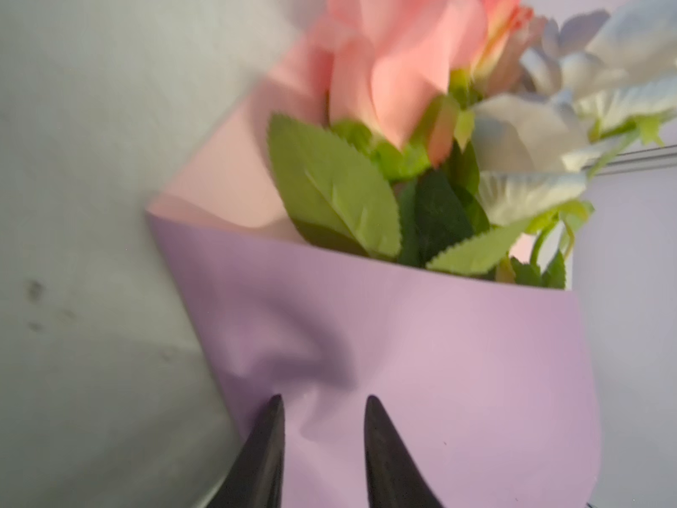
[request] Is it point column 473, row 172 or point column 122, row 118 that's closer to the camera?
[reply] point column 122, row 118
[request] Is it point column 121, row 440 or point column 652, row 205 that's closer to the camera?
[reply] point column 121, row 440
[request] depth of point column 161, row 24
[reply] 6.8 centimetres
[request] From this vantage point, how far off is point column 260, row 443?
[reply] 7.2 centimetres
